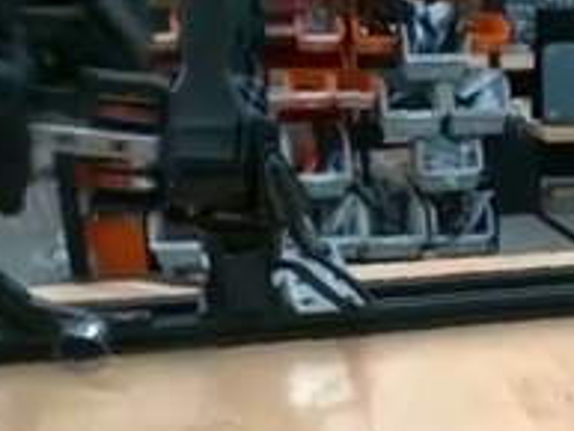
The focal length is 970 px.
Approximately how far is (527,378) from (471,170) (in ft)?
5.705

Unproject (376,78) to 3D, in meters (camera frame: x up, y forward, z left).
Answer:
(0.309, 2.261, -0.212)

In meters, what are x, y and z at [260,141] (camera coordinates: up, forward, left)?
(0.048, 0.676, 0.014)

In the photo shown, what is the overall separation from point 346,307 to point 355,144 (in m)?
1.607

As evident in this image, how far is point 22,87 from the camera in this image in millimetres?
400

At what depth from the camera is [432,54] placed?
2.236 metres

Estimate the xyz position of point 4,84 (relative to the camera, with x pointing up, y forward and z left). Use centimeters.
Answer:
(4.6, 39.6, 10.0)

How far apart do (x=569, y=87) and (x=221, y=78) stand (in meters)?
1.723

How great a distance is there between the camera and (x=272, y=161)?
2.264ft

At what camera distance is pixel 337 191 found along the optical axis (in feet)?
7.412

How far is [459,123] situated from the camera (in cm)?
222.4

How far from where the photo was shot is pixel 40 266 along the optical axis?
278.3 cm

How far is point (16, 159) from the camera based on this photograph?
40.2cm

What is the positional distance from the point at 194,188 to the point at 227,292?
0.082 metres

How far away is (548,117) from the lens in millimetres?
2233

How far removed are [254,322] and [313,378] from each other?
85mm

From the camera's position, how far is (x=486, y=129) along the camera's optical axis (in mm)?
2231

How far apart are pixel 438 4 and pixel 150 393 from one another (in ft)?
5.737
